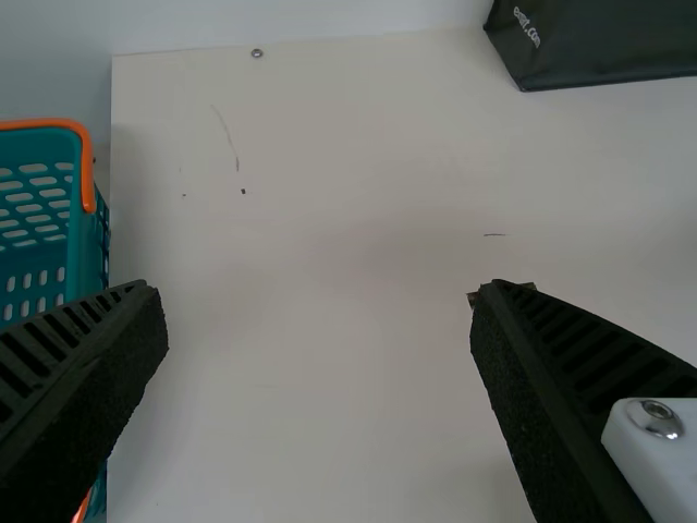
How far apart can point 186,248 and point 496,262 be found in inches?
11.58

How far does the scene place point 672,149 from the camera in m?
0.50

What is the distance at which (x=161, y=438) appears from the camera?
1.046 ft

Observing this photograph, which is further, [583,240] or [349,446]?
[583,240]

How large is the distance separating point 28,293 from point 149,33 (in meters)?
0.34

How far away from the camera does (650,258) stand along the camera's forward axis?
1.406 feet

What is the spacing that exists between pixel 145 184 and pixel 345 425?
29.9 cm

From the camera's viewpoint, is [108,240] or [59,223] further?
[59,223]

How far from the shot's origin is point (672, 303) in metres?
0.41

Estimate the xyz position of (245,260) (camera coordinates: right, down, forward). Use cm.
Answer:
(-9.5, 0.6, 39.2)

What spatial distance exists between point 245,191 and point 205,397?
0.653 feet

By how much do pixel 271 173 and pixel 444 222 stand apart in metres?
0.18

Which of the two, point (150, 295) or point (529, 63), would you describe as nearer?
point (150, 295)

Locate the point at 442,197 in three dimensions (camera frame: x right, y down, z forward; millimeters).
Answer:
(98, -59, 443)

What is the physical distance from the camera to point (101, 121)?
56.4cm

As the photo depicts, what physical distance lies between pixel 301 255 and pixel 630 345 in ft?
1.09

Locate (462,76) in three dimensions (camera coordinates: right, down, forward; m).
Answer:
(0.143, -0.224, 0.532)

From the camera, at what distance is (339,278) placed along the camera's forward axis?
39.1 cm

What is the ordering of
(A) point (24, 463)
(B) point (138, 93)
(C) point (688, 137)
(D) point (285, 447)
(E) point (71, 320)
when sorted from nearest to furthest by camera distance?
1. (A) point (24, 463)
2. (E) point (71, 320)
3. (D) point (285, 447)
4. (B) point (138, 93)
5. (C) point (688, 137)

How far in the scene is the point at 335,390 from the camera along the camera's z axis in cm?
34.5

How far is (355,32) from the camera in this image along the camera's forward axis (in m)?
0.54

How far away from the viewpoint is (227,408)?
1.091 feet

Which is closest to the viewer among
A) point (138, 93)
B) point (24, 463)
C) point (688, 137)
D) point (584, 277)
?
point (24, 463)
